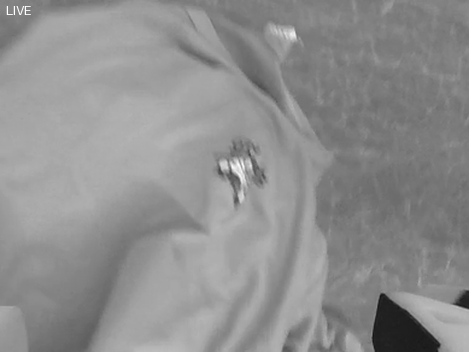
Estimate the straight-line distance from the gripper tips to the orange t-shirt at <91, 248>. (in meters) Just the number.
0.230
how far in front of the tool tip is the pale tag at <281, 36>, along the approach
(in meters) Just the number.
0.340
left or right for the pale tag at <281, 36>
right
